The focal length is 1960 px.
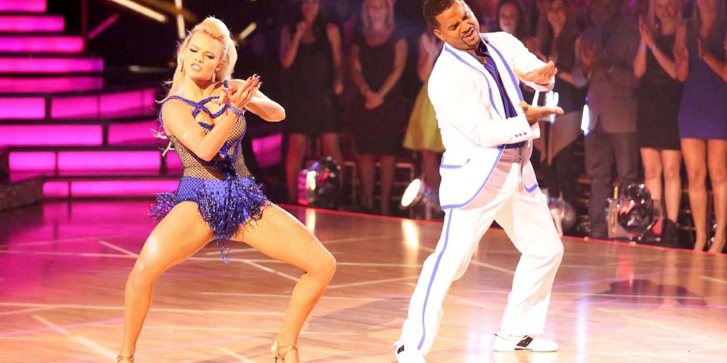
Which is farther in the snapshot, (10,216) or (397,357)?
(10,216)

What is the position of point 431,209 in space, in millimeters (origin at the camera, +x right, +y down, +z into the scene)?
(644, 269, 18609)

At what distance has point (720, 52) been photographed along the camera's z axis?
49.3 ft

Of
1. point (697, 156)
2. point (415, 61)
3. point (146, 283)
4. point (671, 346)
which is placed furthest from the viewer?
point (415, 61)

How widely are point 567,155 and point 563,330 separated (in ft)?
23.4

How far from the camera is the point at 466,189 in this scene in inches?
313

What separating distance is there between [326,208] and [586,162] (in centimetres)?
426

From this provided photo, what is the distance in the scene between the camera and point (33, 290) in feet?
37.4

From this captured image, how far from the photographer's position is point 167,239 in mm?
7266

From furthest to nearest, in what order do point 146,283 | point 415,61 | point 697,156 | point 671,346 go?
point 415,61 → point 697,156 → point 671,346 → point 146,283

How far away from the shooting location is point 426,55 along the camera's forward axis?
18.4 m

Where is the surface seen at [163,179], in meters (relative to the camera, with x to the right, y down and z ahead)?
(-2.14, -0.03, 20.98)

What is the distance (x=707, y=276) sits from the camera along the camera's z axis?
514 inches

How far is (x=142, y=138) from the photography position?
22.3 metres

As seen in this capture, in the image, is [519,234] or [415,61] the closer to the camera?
[519,234]

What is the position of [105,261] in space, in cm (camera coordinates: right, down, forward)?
(-178, 55, 1350)

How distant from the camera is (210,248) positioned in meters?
14.8

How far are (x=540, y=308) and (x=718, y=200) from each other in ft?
22.5

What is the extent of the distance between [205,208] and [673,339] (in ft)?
9.61

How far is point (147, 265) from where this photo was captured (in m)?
7.23

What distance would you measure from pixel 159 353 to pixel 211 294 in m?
2.74

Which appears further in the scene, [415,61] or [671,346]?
[415,61]

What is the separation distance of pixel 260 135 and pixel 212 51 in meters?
13.8
